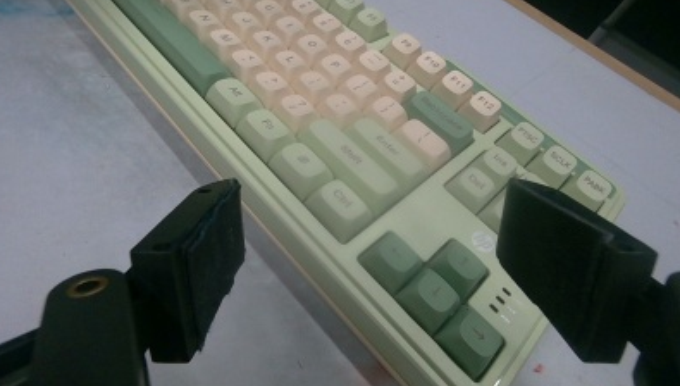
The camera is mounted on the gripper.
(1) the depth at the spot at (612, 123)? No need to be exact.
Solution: Approximately 30 cm.
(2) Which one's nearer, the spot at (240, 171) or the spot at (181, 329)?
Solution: The spot at (181, 329).
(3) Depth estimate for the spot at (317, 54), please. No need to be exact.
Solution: Approximately 20 cm.
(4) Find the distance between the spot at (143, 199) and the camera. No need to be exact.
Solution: Approximately 16 cm.
